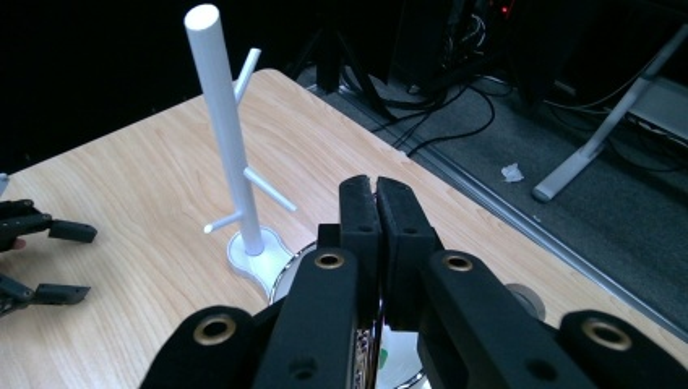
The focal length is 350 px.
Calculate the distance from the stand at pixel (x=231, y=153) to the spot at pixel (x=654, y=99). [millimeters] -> That's roughly 1505 mm.
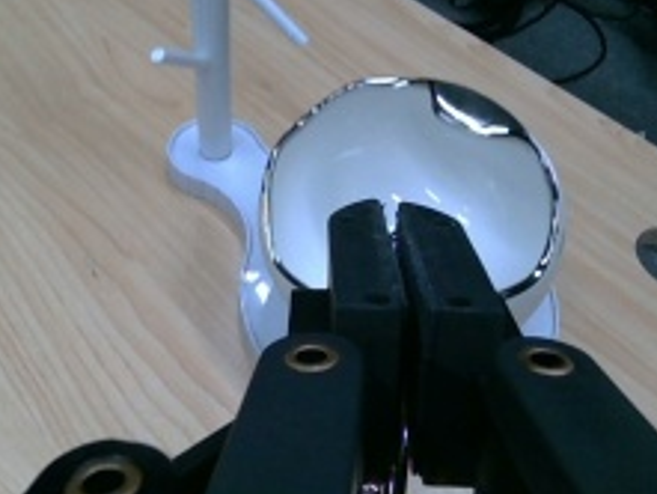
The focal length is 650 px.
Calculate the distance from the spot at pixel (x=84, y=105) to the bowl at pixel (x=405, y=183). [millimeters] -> That's roughly 234 mm.
